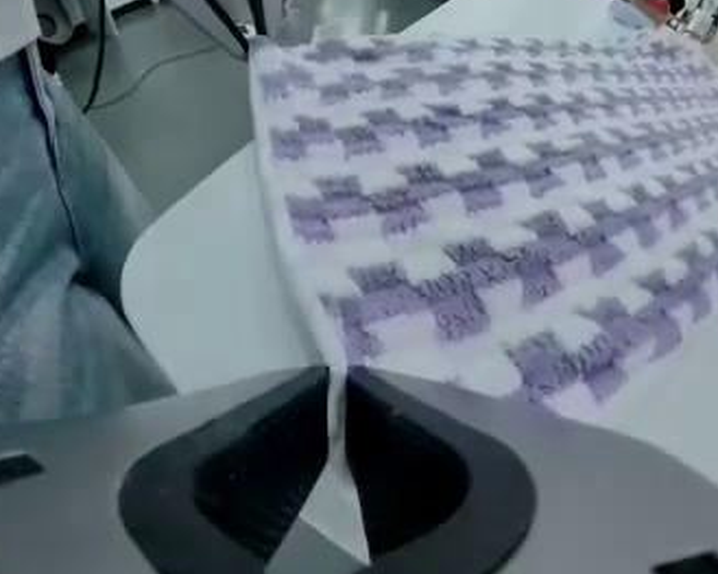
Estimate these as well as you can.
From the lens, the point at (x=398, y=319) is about 148 mm away.
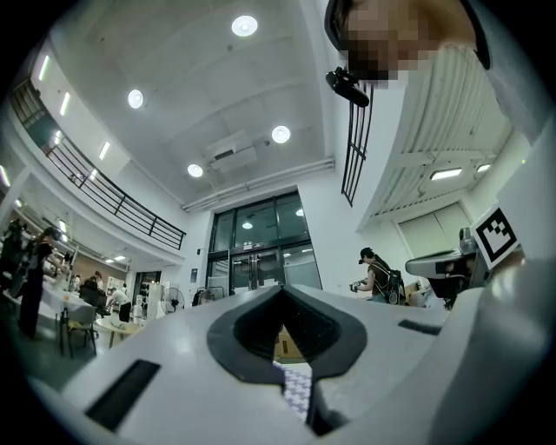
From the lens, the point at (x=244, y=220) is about 4488 mm away.
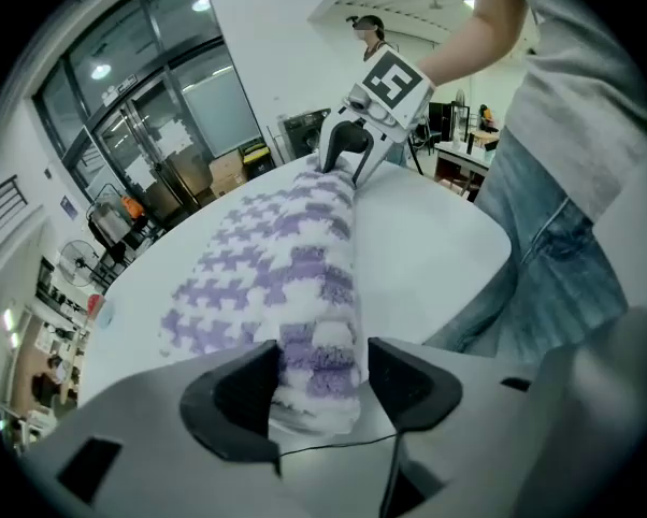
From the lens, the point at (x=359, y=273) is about 169 mm away.
